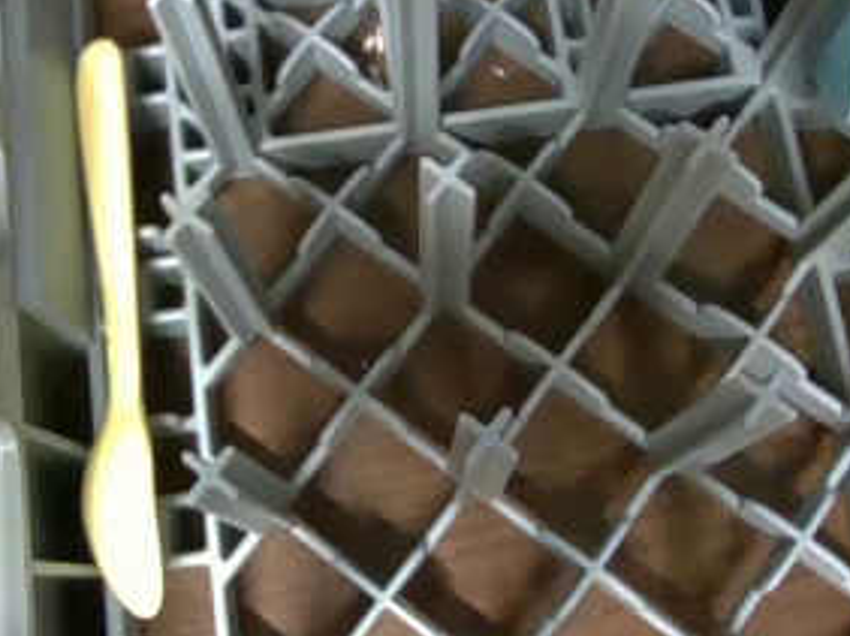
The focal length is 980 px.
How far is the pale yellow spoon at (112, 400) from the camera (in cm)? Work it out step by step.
Actual span ≈ 15.5 cm
Edge pixels: (85, 47), (129, 612)
Span in pixels = √((129 - 85)² + (612 - 47)²) = 567 px
Distance from the camera = focal length · actual span / span in pixels = 980 · 15.5 / 567 = 26.8 cm
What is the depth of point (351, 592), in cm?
26.5
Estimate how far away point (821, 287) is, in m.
0.265
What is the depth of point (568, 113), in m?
0.280
